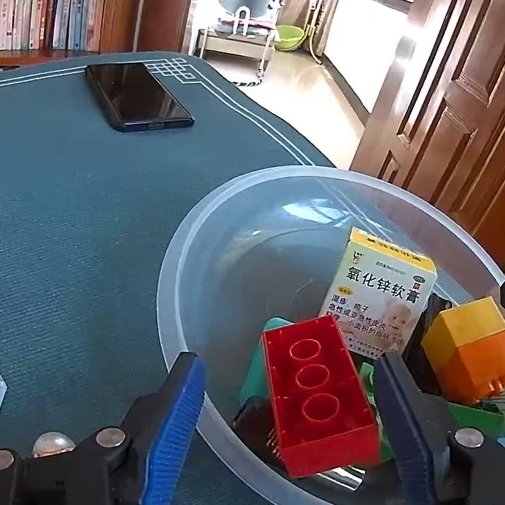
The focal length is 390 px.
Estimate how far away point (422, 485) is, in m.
0.067
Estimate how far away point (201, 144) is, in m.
0.321
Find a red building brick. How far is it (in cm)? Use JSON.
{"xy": [315, 403], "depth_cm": 11.7}
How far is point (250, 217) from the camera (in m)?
0.229
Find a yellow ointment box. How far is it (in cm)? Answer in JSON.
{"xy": [382, 291], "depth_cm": 17.5}
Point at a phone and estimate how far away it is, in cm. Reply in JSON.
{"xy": [139, 96], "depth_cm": 34.6}
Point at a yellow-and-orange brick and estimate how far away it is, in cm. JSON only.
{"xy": [475, 349], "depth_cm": 15.4}
